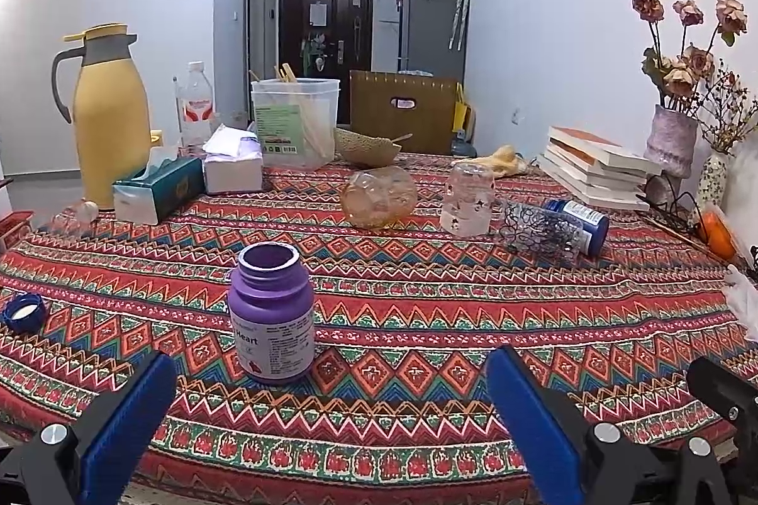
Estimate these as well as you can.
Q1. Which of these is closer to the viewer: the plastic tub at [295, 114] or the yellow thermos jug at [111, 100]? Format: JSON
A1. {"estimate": "yellow thermos jug"}

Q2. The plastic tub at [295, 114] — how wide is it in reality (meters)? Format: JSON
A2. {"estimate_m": 0.162}

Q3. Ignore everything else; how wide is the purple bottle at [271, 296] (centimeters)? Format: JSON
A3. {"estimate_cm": 5.7}

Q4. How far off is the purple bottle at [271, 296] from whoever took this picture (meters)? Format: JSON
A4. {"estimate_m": 0.248}

